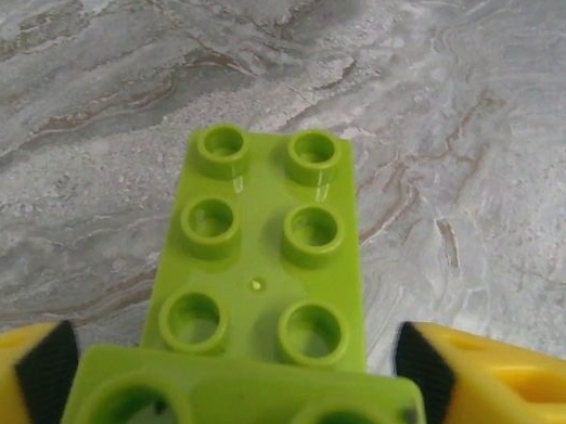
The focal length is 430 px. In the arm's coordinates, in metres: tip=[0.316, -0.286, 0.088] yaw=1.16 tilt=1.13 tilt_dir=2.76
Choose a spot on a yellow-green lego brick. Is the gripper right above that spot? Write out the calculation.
Yellow-green lego brick: pixel (258, 279)
Where the gripper would land: (234, 347)
Gap right in the image ≈ 0.006 m
Gap up in the image ≈ -0.001 m
Image right, in the arm's axes = (cos(yaw), sin(yaw)) = (cos(1.16), sin(1.16)) = (0.399, 0.917)
Image up, in the arm's axes = (-sin(yaw), cos(yaw)) = (-0.917, 0.399)
Move = gap right * image right + gap up * image up = 0.006 * (0.399, 0.917) + (-0.001) * (-0.917, 0.399) = (0.003, 0.005) m
New position = tip + move = (0.316, -0.286) + (0.003, 0.005) = (0.319, -0.281) m
Distance to move = sqrt(0.003^2 + 0.005^2) = 0.006 m
Lined up (within 0.02 m)? 0.006 < 0.02, so yes
